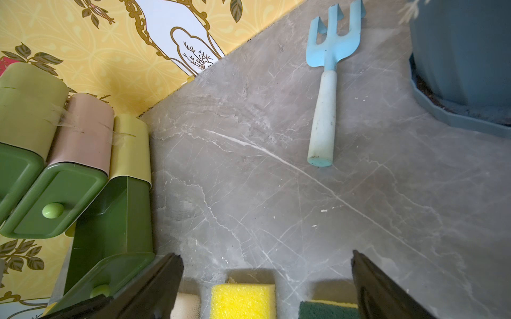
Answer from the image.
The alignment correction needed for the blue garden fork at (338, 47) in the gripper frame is 89 mm to the right and 105 mm up.
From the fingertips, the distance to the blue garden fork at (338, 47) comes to 230 mm.
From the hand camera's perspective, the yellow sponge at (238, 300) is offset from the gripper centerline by 113 mm down.
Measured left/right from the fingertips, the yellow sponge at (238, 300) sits 24 mm to the left.
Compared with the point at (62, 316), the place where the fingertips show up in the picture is higher.
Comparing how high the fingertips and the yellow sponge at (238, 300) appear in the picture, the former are higher.
